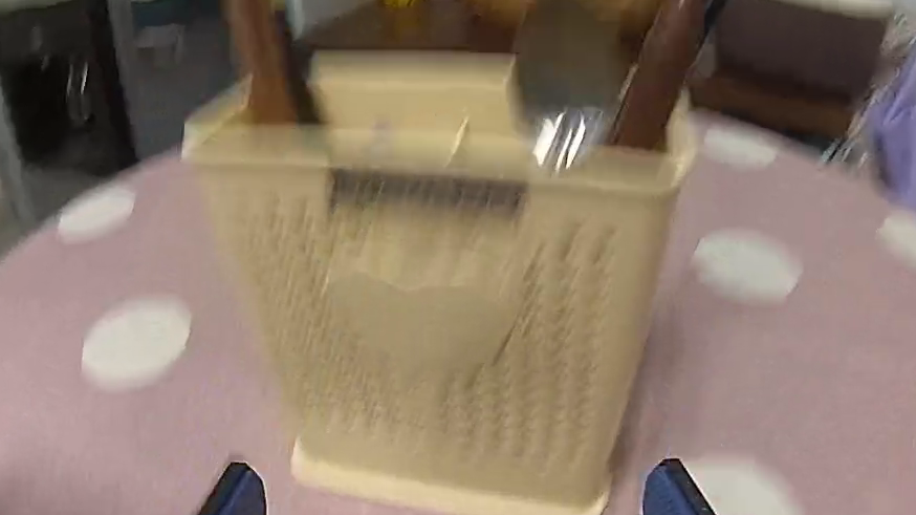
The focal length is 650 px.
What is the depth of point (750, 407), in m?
0.290
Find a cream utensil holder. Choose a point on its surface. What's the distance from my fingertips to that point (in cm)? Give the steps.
Where the fingertips would meet: at (460, 480), depth ≈ 12.9 cm
Cream utensil holder: at (450, 303), depth ≈ 18.6 cm
Ahead = object depth − fingertip depth = 18.6 − 12.9 = 5.7 cm
Right of the fingertips ≈ -0.2 cm
Down from the fingertips ≈ -3.6 cm
Straight-line distance = √(ahead² + right² + down²) = √(5.7² + (-0.2)² + (-3.6)²) = 6.7 cm
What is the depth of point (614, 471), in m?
0.265
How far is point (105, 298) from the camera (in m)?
0.379
